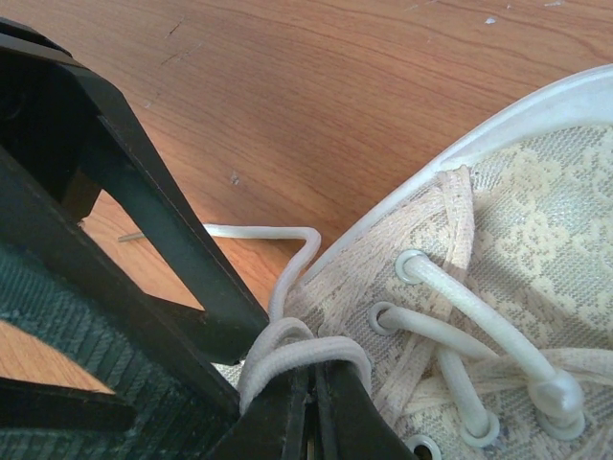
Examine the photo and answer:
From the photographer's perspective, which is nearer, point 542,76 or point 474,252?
point 474,252

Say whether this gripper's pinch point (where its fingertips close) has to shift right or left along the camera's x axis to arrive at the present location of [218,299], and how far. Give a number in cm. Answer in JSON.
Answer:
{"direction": "left", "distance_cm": 2.3}

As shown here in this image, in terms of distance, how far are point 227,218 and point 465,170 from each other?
4.53 inches

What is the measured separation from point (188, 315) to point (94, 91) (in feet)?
0.194

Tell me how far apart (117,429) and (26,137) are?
7.2 cm

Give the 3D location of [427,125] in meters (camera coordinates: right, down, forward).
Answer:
(0.051, -0.044, 0.160)

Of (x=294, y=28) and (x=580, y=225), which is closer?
(x=580, y=225)

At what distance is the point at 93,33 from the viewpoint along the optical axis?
0.280 metres

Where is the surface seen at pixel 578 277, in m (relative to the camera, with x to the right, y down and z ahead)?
(0.068, 0.012, 0.093)

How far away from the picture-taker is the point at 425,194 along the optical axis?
0.335ft

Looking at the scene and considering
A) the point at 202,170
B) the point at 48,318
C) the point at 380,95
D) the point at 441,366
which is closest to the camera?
the point at 48,318

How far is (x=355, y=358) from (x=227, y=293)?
0.035 m

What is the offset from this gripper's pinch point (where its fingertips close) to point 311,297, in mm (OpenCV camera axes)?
(0, -15, 8)

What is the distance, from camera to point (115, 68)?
0.254 metres

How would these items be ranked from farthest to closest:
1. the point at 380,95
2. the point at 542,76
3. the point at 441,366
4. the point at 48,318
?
1. the point at 380,95
2. the point at 542,76
3. the point at 441,366
4. the point at 48,318

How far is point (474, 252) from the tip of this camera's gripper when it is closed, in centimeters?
5.4

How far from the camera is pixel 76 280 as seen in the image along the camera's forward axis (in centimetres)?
5.1

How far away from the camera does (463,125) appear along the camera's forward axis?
154 mm

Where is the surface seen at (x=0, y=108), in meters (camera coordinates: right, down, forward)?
(-0.067, -0.026, 0.081)

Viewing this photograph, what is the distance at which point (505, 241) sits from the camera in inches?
3.99

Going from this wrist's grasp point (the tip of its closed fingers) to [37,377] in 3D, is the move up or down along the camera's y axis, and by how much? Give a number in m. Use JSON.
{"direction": "down", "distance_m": 0.043}

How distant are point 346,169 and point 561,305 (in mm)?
98

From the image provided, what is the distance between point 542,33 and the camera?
0.506 feet

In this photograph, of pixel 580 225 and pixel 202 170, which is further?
pixel 202 170

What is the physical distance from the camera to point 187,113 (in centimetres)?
21.5

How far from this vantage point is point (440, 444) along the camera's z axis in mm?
82

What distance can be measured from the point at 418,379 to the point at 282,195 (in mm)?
107
